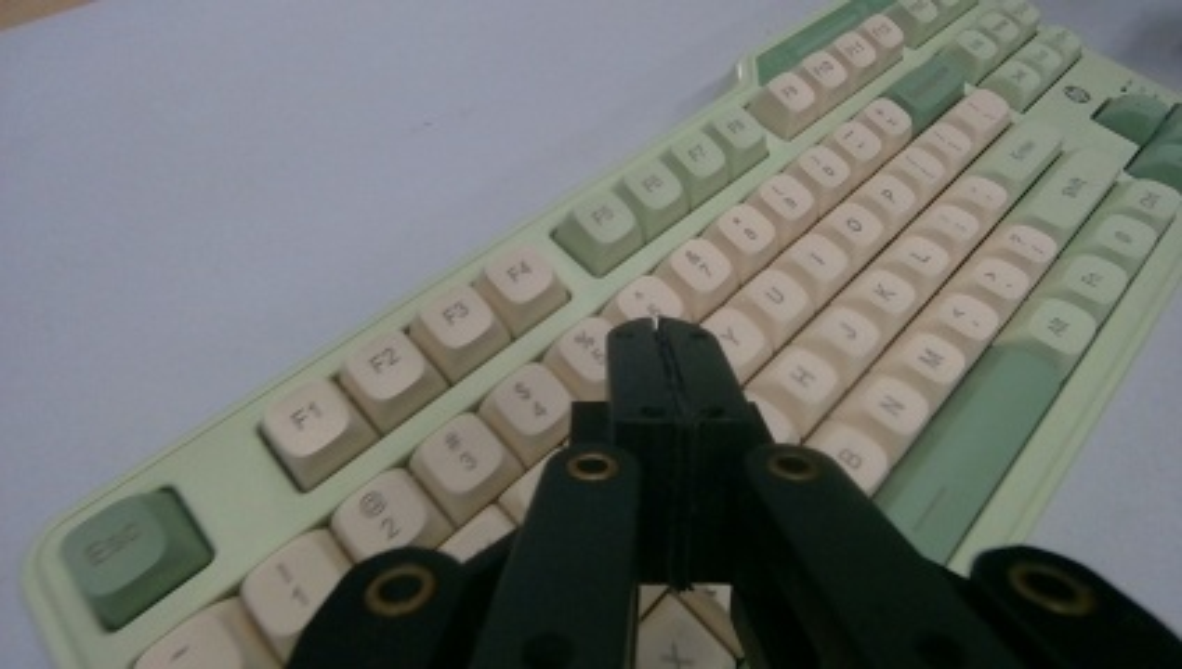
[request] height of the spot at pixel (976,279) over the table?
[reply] 29 mm
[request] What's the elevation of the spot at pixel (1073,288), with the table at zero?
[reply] 28 mm
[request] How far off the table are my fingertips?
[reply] 54 mm
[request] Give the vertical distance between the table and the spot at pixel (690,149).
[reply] 39 mm
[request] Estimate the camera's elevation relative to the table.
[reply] 152 mm
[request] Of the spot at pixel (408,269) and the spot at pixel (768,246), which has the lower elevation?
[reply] The spot at pixel (408,269)
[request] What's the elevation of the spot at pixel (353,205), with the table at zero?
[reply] 0 mm
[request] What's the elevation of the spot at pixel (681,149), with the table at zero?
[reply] 39 mm
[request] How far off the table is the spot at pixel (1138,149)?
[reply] 22 mm
